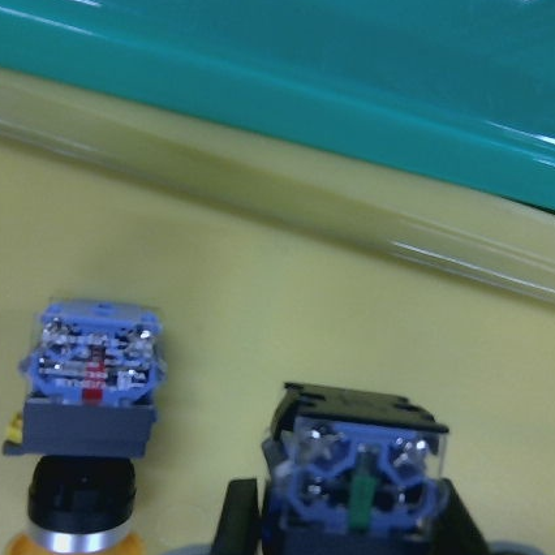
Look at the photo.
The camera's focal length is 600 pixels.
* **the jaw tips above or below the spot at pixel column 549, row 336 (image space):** below
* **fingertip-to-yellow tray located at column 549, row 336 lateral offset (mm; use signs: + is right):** +81
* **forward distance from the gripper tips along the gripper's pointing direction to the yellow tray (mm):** 66
